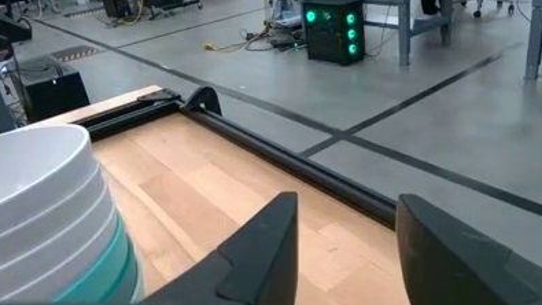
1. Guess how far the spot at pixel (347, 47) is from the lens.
The spot at pixel (347, 47) lies at roughly 3.67 m from the camera.
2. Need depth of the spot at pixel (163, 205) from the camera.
The spot at pixel (163, 205) is at a depth of 0.54 m.
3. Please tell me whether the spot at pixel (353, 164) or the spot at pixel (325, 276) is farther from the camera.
Comparing the spot at pixel (325, 276) and the spot at pixel (353, 164), the more distant object is the spot at pixel (353, 164).
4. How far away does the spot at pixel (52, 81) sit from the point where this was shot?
From where the picture was taken, the spot at pixel (52, 81) is about 2.67 m away.
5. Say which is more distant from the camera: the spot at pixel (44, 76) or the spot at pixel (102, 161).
Between the spot at pixel (102, 161) and the spot at pixel (44, 76), the one that lies farther from the camera is the spot at pixel (44, 76).
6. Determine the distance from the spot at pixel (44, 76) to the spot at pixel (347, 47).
The estimated distance from the spot at pixel (347, 47) to the spot at pixel (44, 76) is 2.26 m.
